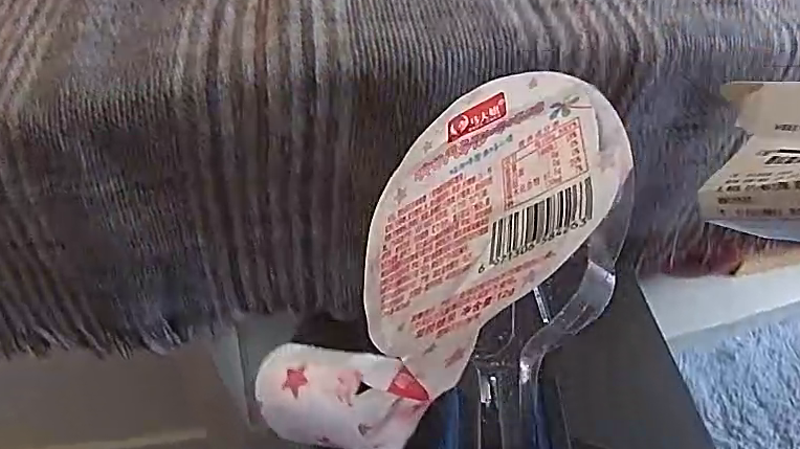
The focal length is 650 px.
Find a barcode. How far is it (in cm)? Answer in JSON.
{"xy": [556, 215], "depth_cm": 12.0}
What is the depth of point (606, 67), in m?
0.241
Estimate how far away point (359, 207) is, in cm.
26.0
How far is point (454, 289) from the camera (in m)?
0.119
